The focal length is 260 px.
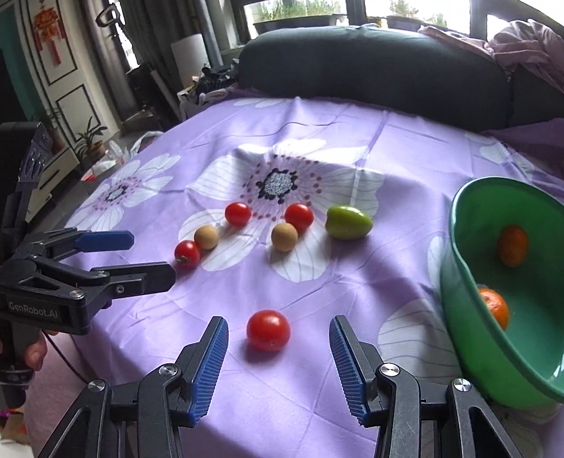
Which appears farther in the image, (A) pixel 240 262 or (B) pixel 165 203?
(B) pixel 165 203

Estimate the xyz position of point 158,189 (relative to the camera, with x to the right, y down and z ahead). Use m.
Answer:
(-0.186, -0.063, 0.353)

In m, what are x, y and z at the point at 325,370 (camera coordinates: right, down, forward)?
(0.028, 0.090, 0.144)

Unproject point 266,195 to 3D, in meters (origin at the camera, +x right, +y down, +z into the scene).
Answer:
(-0.018, -0.039, 0.293)

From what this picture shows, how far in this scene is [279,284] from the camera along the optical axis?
21.4cm

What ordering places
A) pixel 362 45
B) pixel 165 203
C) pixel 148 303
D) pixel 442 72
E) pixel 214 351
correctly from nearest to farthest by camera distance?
pixel 214 351, pixel 148 303, pixel 165 203, pixel 442 72, pixel 362 45

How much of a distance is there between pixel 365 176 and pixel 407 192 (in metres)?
0.050

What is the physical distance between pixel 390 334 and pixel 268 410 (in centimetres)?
9.2

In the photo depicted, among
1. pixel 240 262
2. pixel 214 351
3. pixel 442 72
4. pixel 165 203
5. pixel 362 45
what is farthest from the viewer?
pixel 362 45

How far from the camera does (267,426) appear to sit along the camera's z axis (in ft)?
0.372

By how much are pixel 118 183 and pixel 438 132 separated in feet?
2.008

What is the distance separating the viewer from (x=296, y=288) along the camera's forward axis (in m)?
0.209

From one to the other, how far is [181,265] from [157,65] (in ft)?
5.000

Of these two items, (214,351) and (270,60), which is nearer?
(214,351)

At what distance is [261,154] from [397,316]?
25.6cm

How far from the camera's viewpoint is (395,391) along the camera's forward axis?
6.0cm

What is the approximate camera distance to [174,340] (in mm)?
166

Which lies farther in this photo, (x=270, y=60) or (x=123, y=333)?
(x=270, y=60)

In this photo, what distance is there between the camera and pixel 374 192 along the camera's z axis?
25.6 cm

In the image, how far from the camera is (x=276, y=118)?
488 millimetres

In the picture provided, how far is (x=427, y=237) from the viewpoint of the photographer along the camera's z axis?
18.9 centimetres

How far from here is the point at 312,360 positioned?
0.153 m
